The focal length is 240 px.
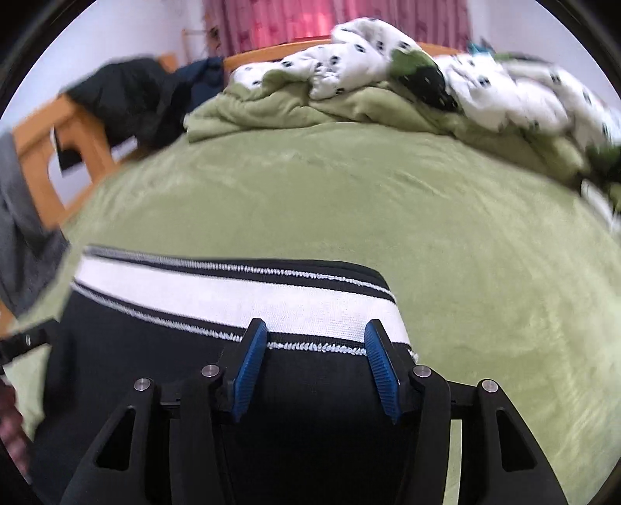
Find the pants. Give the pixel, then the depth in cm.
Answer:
(163,349), 11.5 cm

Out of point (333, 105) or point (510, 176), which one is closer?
point (510, 176)

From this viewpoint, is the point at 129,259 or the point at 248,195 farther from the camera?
the point at 248,195

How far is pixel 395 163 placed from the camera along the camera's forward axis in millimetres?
339

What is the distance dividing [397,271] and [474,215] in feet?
0.484

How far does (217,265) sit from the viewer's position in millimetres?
142

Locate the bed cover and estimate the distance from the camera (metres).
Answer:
(388,217), 0.252 metres

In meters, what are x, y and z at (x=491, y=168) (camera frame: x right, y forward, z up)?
(0.332, 0.332, 0.182)

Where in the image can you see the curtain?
(310, 19)

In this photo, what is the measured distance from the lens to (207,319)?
0.405 ft

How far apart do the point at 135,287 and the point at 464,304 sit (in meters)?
0.259

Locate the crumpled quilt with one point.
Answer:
(369, 58)

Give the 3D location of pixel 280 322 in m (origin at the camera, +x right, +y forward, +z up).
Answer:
(-0.017, 0.118, -0.029)

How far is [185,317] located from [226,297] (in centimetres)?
2.9

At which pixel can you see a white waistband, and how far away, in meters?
(241, 299), 0.128 meters

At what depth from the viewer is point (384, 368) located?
0.271ft

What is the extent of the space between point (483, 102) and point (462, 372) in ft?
1.588

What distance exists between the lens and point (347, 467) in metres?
0.076

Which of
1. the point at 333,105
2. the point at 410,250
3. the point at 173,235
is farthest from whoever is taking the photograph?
the point at 333,105

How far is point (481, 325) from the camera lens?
0.155 m

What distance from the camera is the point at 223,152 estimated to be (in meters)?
0.466

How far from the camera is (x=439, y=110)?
1.315ft
